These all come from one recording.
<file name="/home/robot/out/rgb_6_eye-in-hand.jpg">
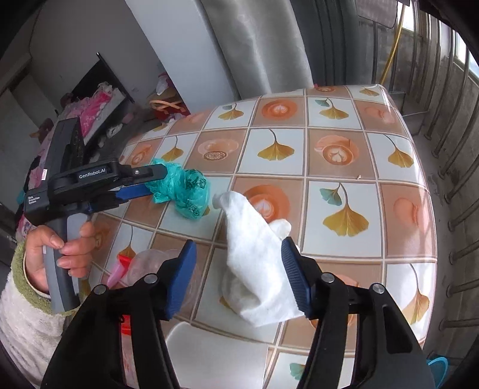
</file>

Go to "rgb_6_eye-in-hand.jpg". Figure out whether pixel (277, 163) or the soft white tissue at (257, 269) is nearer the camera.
That would be the soft white tissue at (257, 269).
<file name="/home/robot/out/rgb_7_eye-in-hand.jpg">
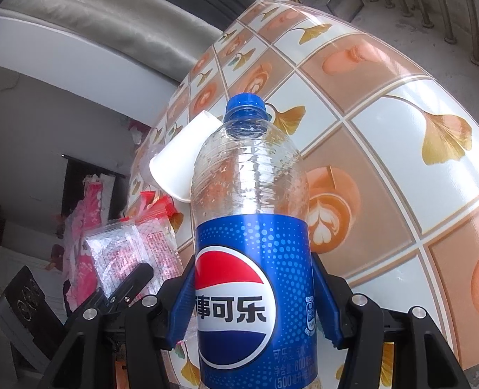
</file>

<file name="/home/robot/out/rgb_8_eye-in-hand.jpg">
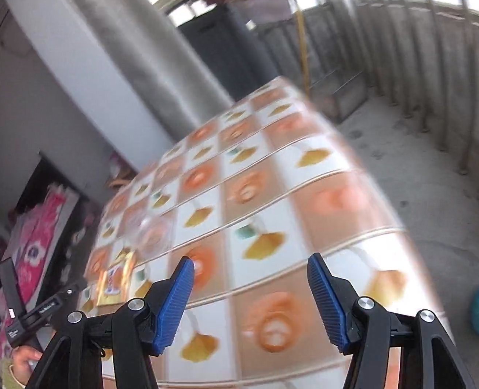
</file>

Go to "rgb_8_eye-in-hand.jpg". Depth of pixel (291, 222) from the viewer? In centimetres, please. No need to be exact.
I'd say 24 cm.
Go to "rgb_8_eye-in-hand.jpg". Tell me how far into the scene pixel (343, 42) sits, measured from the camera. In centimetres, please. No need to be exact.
Depth: 115 cm.
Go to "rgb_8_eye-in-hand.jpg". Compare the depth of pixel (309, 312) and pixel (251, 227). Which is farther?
Pixel (251, 227) is deeper.
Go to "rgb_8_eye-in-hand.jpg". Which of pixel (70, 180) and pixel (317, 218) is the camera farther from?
Pixel (70, 180) is more distant.
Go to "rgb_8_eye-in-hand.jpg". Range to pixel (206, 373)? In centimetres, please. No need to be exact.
About 17 cm from the camera.
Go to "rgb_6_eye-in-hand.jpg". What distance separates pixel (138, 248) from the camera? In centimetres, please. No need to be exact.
Around 24 cm.
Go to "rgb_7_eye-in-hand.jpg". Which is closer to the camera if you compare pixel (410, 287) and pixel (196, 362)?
Pixel (410, 287).
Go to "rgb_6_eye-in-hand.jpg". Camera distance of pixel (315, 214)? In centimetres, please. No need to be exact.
Its depth is about 19 cm.
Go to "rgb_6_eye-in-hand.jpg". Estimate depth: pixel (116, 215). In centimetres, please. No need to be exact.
Close to 29 cm.
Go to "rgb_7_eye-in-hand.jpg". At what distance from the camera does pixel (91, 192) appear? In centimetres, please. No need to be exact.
Maybe 190 cm.
